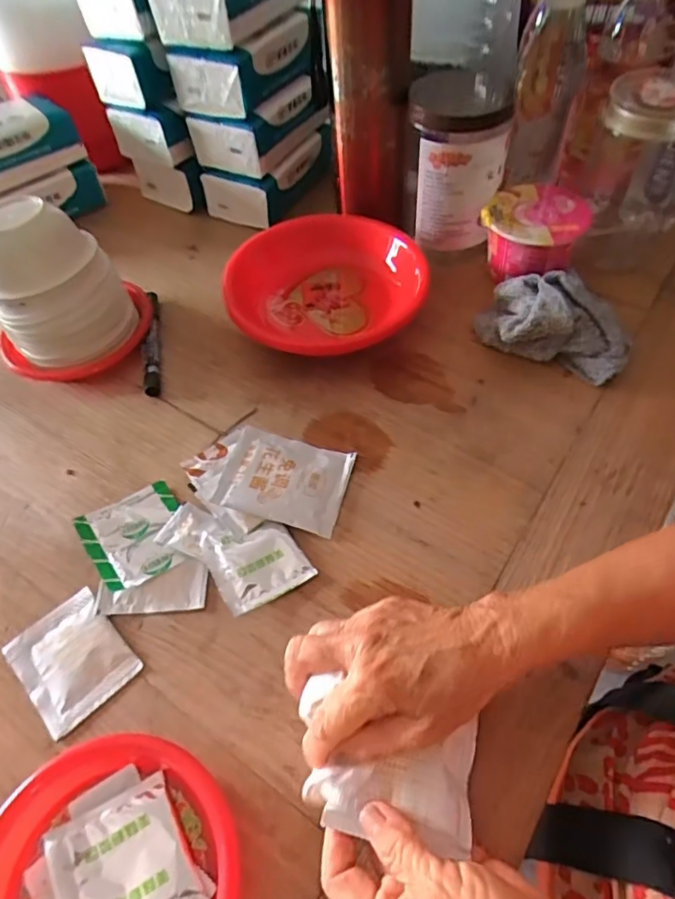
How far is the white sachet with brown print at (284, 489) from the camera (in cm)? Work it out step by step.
Opposite edges: (226, 460), (344, 497)
Physical size across the view ≈ 9.7 cm
Apparent size = √((344 − 226)² + (497 − 460)²) = 124 px
Focal length ≈ 570 px
Distance from the camera = focal length × physical size ÷ apparent size = 570 × 9.7 ÷ 124 = 44.6 cm
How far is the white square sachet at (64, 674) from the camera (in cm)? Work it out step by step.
Opposite edges: (29, 698), (119, 633)
Physical size across the view ≈ 7.5 cm
Apparent size = √((119 − 29)² + (698 − 633)²) = 111 px
Distance from the camera = focal length × physical size ÷ apparent size = 570 × 7.5 ÷ 111 = 38.5 cm
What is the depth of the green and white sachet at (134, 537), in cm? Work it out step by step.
Opposite edges: (82, 546), (180, 502)
Physical size across the view ≈ 8.1 cm
Apparent size = √((180 − 82)² + (546 − 502)²) = 107 px
Distance from the camera = focal length × physical size ÷ apparent size = 570 × 8.1 ÷ 107 = 43.1 cm
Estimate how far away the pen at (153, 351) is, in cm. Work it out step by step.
Opposite edges: (152, 292), (151, 397)
Physical size across the view ≈ 10.2 cm
Apparent size = √((152 − 151)² + (397 − 292)²) = 105 px
Distance from the camera = focal length × physical size ÷ apparent size = 570 × 10.2 ÷ 105 = 55.4 cm
